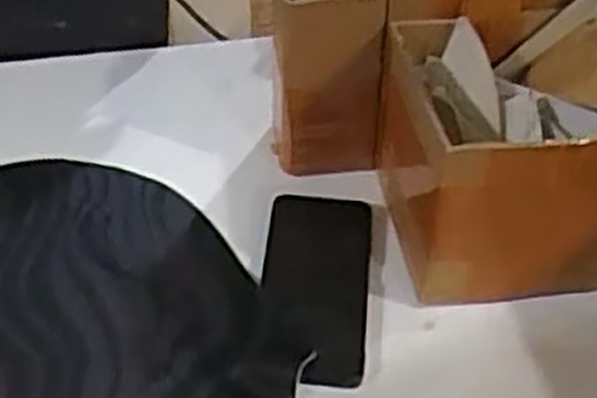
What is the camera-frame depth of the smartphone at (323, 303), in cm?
70.7
